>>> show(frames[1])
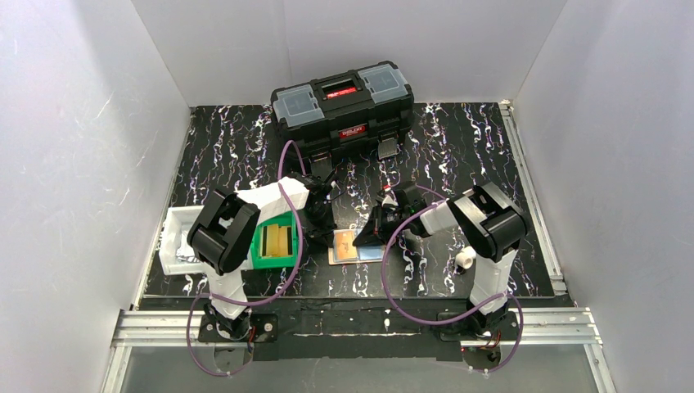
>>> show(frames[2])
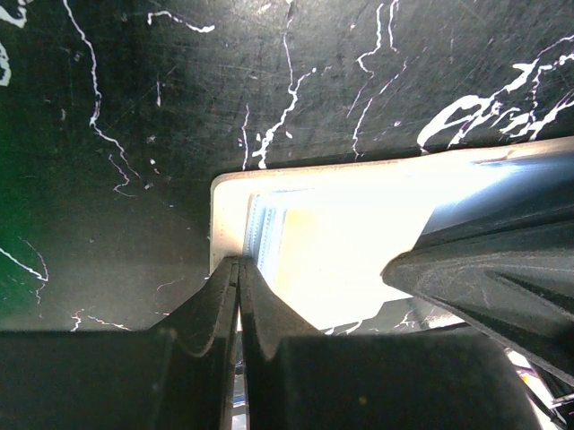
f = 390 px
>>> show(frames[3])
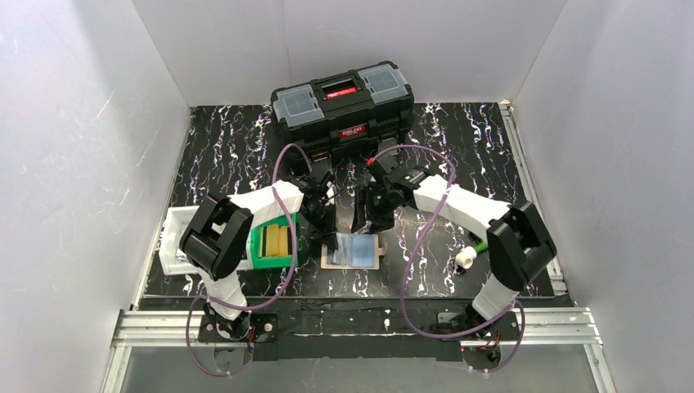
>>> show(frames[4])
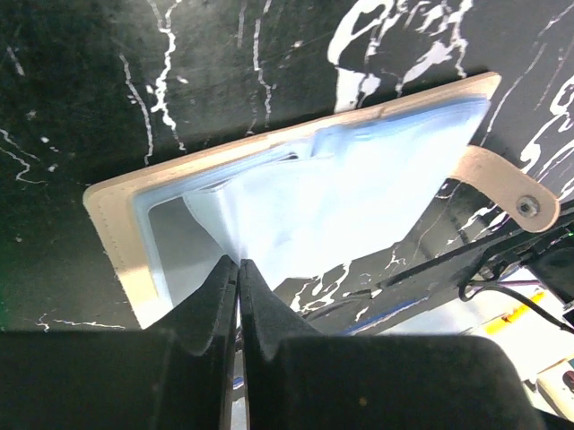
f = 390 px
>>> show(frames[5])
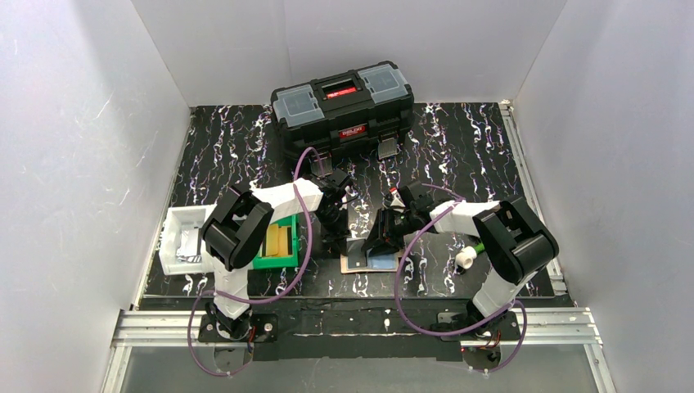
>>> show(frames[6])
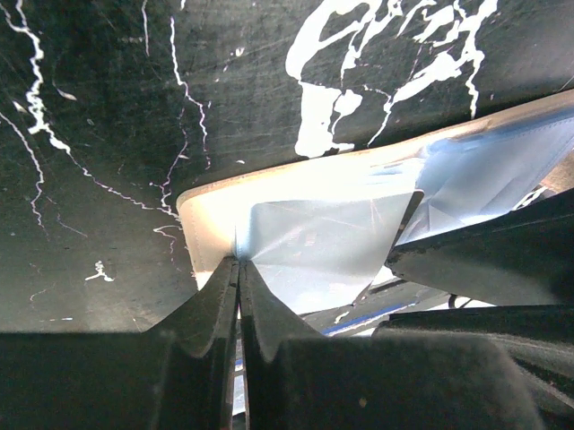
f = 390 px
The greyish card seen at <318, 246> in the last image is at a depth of 14.7 centimeters.
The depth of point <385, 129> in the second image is 11.7 centimeters.
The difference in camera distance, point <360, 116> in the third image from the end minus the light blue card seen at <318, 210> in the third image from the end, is -2.5 centimeters.
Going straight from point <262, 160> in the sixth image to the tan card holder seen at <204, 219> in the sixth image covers 2.6 centimeters.
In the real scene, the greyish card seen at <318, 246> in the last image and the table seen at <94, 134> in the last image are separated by 9.2 centimeters, point to point.
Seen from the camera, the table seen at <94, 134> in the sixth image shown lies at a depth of 7.6 centimeters.
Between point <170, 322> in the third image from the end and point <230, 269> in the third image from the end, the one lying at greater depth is point <230, 269> in the third image from the end.
